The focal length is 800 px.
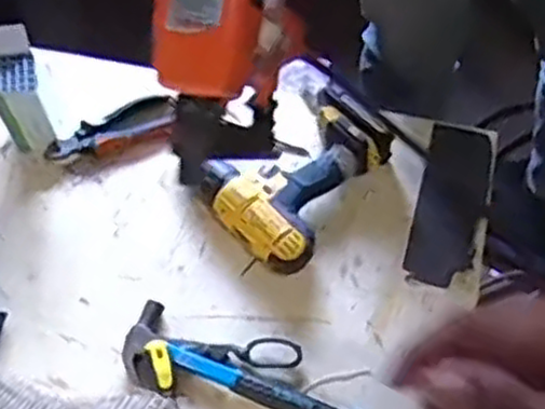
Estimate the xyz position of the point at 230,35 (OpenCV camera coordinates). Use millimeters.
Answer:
(-26, -107, 512)

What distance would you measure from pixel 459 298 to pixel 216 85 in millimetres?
482

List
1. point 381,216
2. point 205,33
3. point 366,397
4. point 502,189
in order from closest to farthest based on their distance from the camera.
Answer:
point 205,33 → point 366,397 → point 381,216 → point 502,189

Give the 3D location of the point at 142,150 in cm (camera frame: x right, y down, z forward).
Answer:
(-15.6, -6.5, 97.7)

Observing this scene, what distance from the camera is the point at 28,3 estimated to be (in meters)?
1.645

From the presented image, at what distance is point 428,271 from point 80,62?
516 millimetres

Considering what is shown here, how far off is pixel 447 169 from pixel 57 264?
0.471 meters

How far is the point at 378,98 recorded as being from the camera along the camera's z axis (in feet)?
3.893

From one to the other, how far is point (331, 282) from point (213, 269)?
0.137 meters

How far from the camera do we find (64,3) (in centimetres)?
167.4

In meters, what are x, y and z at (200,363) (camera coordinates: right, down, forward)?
(-0.077, 0.168, 0.842)

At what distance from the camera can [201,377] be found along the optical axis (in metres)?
0.837

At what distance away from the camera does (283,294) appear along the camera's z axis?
897mm

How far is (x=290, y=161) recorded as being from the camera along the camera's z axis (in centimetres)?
98.9

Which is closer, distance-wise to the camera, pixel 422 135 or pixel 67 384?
pixel 67 384

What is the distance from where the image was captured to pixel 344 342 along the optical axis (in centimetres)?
86.9

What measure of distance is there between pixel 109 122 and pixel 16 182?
0.134 m

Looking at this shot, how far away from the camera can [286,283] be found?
900 mm

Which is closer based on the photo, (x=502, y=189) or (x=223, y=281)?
(x=223, y=281)

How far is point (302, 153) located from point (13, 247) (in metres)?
0.358

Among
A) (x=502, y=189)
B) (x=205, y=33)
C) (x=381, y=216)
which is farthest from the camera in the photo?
(x=502, y=189)

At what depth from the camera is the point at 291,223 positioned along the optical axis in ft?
2.913
